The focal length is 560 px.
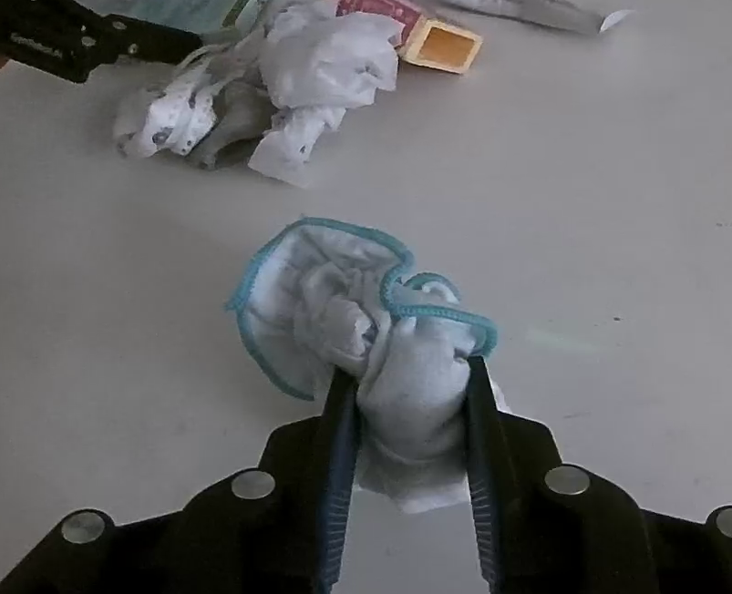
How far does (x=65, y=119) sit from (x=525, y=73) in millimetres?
241

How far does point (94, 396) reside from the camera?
0.177 meters

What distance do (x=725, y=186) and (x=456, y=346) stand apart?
120 mm

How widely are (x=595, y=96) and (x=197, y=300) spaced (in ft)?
0.525

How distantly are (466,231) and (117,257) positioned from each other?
134mm

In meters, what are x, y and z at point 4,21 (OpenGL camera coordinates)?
(-0.160, 0.113, -0.184)

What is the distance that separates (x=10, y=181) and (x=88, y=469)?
0.180 meters

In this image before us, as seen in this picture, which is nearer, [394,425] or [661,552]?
[661,552]

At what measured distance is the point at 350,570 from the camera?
0.133 metres

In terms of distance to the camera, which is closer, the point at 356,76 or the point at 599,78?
the point at 356,76

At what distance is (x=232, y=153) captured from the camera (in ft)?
0.709

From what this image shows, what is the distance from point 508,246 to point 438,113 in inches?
2.53

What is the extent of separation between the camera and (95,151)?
245mm

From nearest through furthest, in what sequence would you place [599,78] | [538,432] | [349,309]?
[538,432]
[349,309]
[599,78]

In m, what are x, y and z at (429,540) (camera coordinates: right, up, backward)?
(0.015, -0.062, -0.132)

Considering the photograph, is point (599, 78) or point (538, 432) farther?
point (599, 78)

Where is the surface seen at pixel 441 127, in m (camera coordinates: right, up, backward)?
(0.027, 0.061, -0.195)

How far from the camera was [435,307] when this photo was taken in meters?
0.108

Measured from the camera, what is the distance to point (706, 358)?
133mm

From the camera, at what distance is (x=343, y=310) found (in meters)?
0.110

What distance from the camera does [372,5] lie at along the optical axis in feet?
0.577

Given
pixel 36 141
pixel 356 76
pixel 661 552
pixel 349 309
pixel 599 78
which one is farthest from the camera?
pixel 36 141

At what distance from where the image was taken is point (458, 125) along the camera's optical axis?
193 mm
